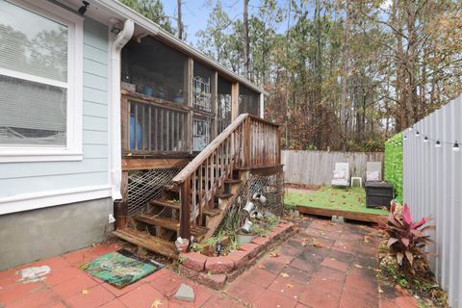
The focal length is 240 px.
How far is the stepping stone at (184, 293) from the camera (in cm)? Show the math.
Edge pixels: (174, 295), (195, 295)
Real size ≈ 19.2 cm
Apparent size = 195 - 174 = 21 px
Depth = focal length * real size / apparent size = 240 * 19.2 / 21 = 219.4 cm
